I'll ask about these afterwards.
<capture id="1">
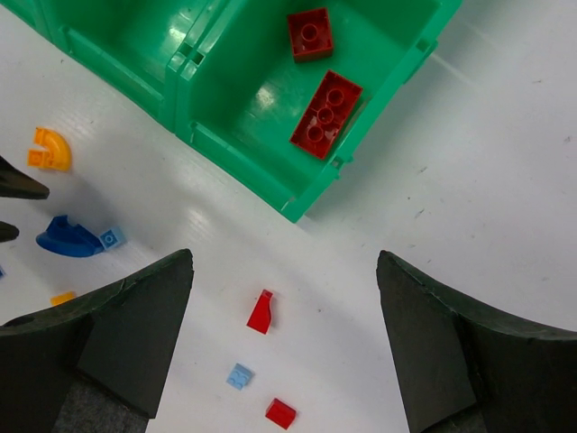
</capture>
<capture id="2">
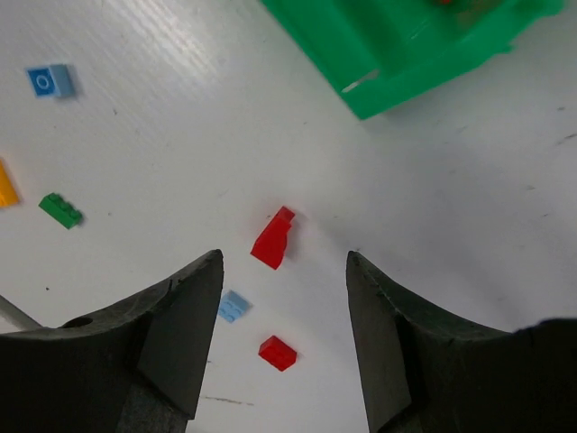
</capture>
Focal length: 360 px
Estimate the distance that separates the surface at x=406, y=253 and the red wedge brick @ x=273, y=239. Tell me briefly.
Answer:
That's roughly 8.2 centimetres.
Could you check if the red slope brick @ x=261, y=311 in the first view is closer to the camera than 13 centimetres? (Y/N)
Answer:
N
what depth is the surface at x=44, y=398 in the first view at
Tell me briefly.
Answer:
Around 6.5 centimetres.
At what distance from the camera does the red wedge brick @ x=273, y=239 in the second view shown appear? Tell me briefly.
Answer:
Somewhere near 20.9 centimetres.
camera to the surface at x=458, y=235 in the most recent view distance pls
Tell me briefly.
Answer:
Approximately 20.8 centimetres.
